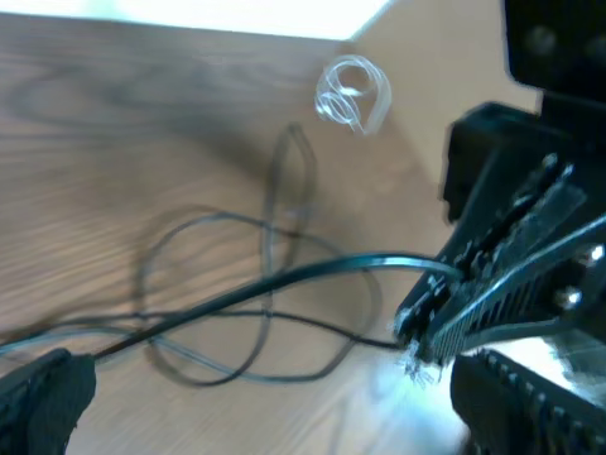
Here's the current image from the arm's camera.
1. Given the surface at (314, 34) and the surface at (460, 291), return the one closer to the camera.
the surface at (460, 291)
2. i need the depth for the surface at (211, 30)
61.8 cm
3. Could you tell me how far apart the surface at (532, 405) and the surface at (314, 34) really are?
89.7 cm
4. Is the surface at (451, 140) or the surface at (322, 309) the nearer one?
the surface at (451, 140)
